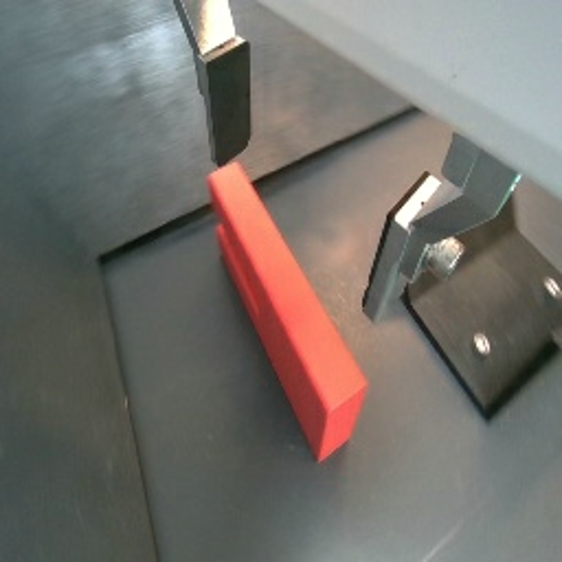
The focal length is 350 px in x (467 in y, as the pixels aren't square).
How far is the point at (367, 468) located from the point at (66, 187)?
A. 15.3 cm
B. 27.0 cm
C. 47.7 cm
B.

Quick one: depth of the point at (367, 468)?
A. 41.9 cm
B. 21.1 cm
B.

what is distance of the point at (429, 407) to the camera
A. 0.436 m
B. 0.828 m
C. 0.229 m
C.

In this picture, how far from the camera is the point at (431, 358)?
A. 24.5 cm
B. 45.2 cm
A.

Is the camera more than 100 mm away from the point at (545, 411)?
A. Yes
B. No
A.

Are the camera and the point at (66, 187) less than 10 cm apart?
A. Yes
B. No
B.

